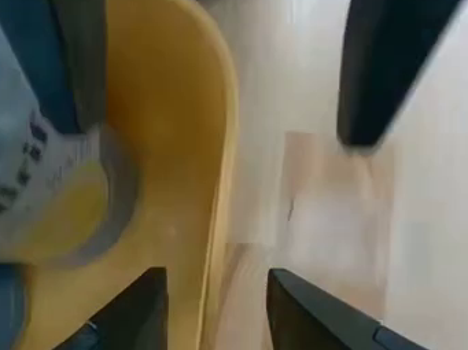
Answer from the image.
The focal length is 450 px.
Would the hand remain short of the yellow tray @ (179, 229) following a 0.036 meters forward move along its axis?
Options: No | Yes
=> Yes
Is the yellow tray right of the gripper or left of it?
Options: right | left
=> left
